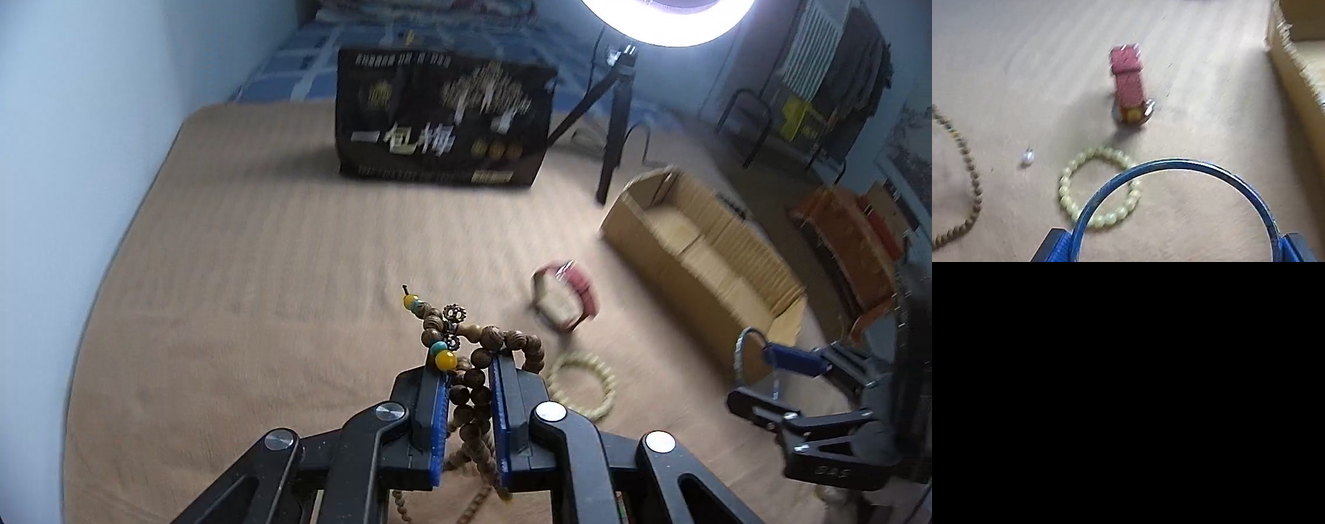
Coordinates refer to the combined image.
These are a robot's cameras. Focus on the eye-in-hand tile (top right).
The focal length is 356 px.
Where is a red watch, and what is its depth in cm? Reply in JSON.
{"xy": [1132, 92], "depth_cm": 23.3}
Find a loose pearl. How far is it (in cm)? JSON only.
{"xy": [1027, 157], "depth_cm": 25.4}
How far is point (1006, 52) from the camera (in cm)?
33.9
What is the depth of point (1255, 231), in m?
0.21
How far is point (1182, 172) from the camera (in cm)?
24.0
